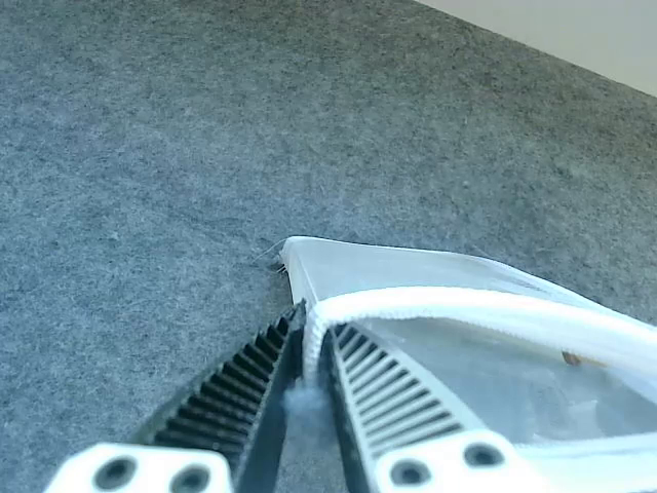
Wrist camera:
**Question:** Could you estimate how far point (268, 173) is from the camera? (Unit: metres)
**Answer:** ~0.325 metres

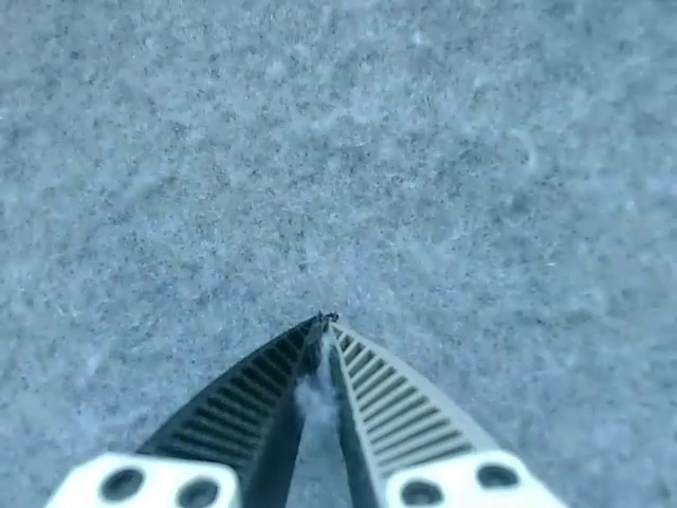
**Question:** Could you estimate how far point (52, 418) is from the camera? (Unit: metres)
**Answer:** ~0.153 metres

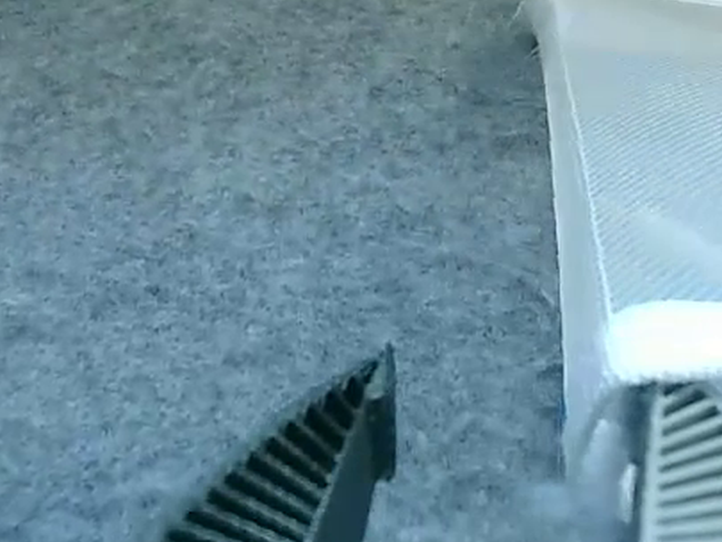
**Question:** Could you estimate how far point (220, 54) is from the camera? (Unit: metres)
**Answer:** ~0.269 metres

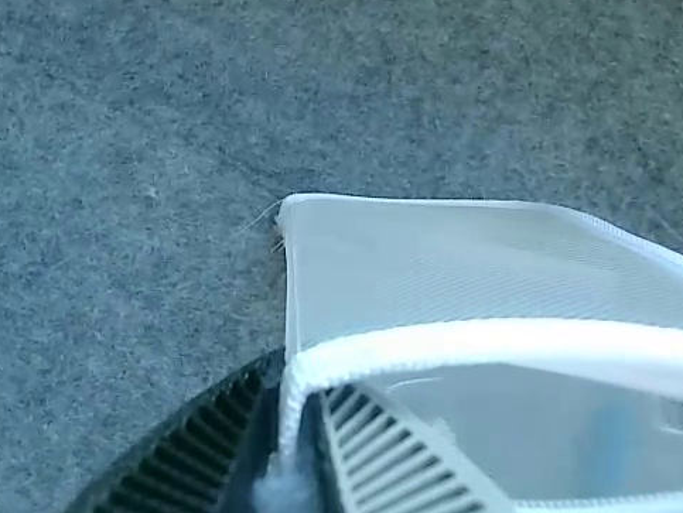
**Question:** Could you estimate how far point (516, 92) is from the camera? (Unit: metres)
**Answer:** ~0.312 metres

